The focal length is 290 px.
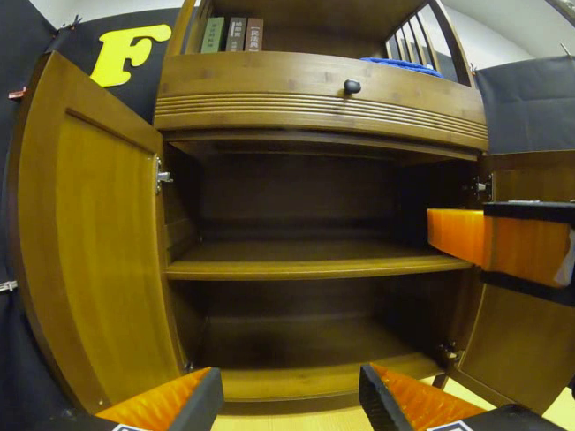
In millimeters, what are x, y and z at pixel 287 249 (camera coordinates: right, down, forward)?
(0, 80, 585)

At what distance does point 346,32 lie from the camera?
2.519 feet

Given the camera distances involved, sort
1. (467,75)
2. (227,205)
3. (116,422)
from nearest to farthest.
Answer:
(116,422)
(467,75)
(227,205)

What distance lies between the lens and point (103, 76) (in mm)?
725

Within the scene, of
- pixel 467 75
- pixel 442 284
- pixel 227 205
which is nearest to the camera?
pixel 467 75

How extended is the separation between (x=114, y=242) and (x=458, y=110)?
1.853 ft

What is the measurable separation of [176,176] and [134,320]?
0.307m

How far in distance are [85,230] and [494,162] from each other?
579 mm

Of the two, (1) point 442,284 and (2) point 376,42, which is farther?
(2) point 376,42

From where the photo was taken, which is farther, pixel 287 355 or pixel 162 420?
pixel 287 355

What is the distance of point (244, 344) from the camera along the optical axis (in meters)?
0.672

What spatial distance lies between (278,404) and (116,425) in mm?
618

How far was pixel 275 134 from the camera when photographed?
39.5 centimetres

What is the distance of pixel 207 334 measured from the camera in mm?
715

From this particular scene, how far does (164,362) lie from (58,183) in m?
0.336

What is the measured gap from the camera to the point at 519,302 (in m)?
0.334

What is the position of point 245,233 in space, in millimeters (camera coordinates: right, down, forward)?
(-110, 54, 740)

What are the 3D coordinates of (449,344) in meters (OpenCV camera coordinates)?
(0.365, 0.321, 0.495)

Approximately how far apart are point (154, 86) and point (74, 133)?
0.810 meters

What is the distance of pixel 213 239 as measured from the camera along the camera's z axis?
0.702 meters

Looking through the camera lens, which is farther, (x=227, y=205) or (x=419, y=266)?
(x=227, y=205)

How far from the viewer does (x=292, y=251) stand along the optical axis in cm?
57.4

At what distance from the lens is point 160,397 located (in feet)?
0.315
